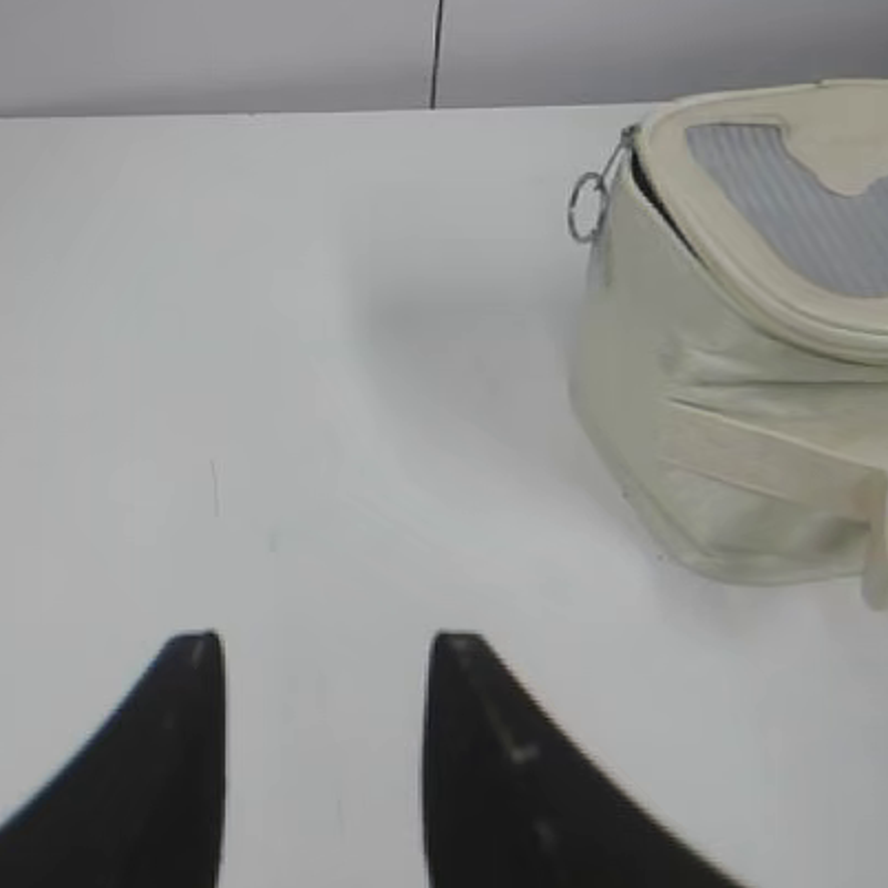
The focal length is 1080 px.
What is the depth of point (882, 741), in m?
0.394
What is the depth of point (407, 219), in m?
0.639
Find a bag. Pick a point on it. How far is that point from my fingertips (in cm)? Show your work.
Where the fingertips would meet: at (323, 731), depth ≈ 12.0 cm
Bag: at (791, 356), depth ≈ 37.4 cm
Forward = object depth - fingertip depth = 37.4 - 12.0 = 25.4 cm
Right of the fingertips ≈ 16.6 cm
Down from the fingertips ≈ -5.4 cm
Total distance = √(forward² + right² + down²) = √(25.4² + 16.6² + (-5.4)²) = 30.8 cm
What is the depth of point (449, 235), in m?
0.628
